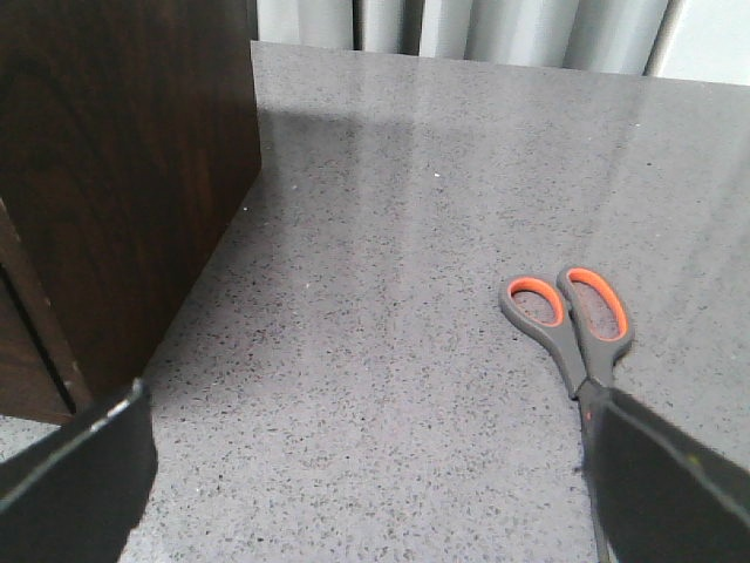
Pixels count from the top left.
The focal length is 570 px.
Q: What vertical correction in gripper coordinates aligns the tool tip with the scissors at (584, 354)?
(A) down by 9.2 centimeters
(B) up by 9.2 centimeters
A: (A)
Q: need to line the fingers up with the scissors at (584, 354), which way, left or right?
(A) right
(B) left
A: (A)
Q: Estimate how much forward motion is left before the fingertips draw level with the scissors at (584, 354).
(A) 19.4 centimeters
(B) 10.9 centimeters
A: (A)
